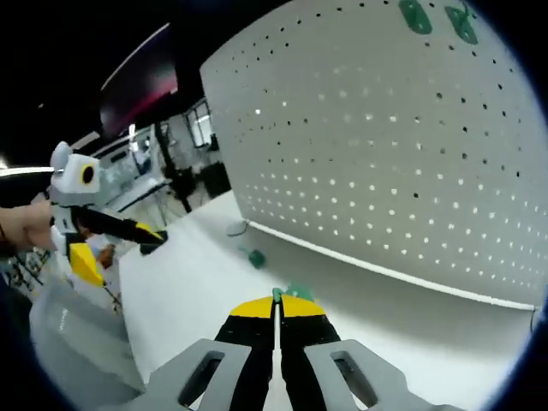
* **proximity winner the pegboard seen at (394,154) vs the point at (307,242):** the pegboard seen at (394,154)
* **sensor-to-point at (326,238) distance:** 273 mm
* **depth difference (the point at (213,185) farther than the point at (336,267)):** 2352 mm
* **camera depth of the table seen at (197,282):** 281 mm
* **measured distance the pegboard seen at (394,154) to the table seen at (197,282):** 341 mm
